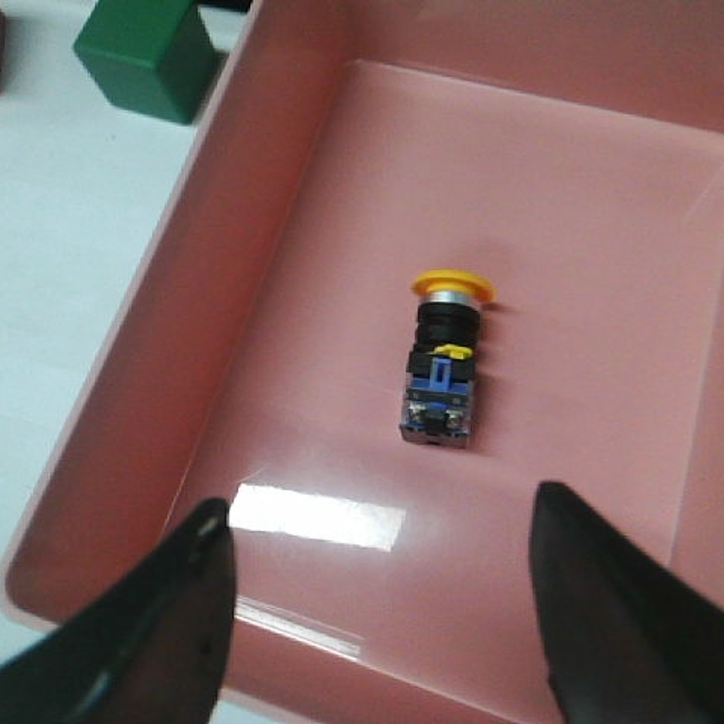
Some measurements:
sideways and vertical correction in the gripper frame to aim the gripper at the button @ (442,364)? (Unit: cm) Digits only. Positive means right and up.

(2.4, -4.8)

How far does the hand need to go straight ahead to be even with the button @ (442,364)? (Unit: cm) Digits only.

19.6

